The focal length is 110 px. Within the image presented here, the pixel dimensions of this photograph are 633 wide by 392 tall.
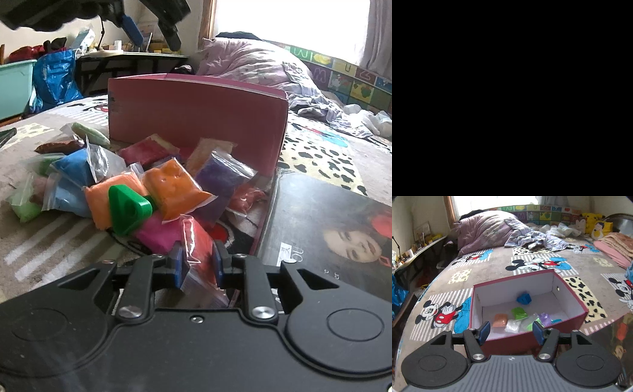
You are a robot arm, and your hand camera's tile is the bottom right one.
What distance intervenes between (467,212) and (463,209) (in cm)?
9.1

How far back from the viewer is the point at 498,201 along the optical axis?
1107 mm

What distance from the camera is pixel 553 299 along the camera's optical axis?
0.39m

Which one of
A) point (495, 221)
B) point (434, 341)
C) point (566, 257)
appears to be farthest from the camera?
point (495, 221)

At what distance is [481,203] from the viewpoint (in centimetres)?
111.7

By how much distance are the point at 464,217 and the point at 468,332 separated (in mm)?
1371

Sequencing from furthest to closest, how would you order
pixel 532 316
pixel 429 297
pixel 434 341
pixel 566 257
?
pixel 566 257, pixel 429 297, pixel 532 316, pixel 434 341

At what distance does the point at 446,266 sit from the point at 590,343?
1630mm

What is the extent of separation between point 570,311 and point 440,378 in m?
0.34

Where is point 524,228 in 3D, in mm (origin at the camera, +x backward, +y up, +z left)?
(-943, 650, -120)

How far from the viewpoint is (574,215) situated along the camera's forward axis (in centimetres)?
115.6

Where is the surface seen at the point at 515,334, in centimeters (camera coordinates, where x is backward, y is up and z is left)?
(-20.0, -7.0, -0.8)

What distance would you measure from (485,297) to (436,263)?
1.73m

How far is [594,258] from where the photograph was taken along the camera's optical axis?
0.62 metres

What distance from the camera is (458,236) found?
98.9cm

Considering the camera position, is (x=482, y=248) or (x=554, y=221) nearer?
(x=482, y=248)

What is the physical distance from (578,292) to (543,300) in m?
0.17

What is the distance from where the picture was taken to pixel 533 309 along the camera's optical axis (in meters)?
0.37

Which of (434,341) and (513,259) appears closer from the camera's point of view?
(434,341)

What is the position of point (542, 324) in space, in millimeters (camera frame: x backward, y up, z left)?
(-305, -78, -86)

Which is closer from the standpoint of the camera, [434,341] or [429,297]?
[434,341]

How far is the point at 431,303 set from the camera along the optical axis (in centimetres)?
47.5

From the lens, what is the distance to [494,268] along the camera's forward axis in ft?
2.09
